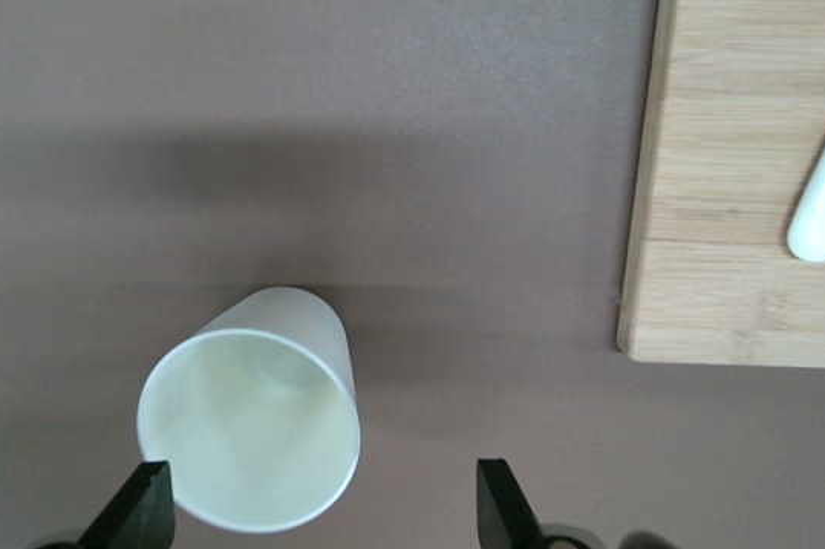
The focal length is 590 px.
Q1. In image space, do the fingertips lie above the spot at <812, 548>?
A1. Yes.

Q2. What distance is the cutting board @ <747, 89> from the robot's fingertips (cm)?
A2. The Euclidean distance from the gripper fingertips to the cutting board @ <747, 89> is 21.6 centimetres.

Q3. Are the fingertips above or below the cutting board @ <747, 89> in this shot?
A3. In the shot, the fingertips are below the cutting board @ <747, 89>.

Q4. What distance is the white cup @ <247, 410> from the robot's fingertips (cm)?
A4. The Euclidean distance from the gripper fingertips to the white cup @ <247, 410> is 10.1 centimetres.

